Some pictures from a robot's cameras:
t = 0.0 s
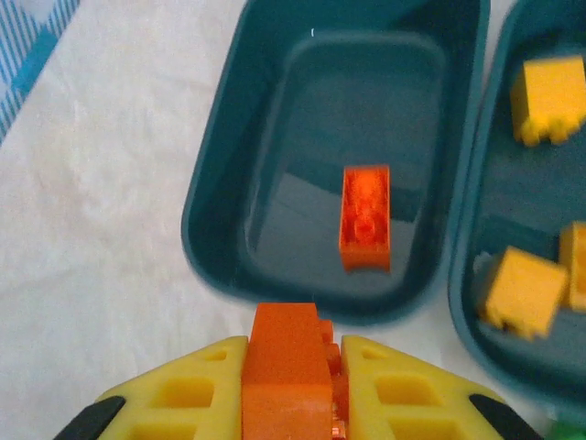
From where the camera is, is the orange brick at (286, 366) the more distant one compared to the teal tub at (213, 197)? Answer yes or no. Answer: no
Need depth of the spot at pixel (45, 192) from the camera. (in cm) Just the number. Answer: 36.3
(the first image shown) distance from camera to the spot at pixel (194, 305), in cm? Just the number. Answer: 29.1
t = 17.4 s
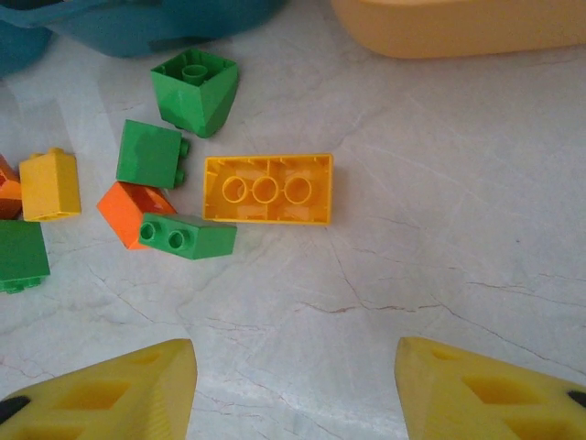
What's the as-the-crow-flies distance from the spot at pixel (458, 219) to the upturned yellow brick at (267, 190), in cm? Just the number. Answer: 8.8
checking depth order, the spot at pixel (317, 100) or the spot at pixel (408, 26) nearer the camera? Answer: spot at pixel (408, 26)
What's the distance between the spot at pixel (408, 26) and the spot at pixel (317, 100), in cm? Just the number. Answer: 6.4
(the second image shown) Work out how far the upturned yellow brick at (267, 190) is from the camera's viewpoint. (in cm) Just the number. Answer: 17.3
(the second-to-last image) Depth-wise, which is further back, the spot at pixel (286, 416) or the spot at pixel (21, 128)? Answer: spot at pixel (21, 128)
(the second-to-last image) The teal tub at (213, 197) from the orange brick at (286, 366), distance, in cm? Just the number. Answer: 19.5
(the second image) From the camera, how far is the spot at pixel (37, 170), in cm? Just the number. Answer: 22.3
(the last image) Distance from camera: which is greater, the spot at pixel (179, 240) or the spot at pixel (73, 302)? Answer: spot at pixel (73, 302)
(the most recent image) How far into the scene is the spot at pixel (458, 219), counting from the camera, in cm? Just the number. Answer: 16.1
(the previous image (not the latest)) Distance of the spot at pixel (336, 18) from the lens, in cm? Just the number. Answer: 28.9
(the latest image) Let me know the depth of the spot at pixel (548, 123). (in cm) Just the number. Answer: 15.1
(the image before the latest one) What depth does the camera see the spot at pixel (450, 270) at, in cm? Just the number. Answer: 18.4
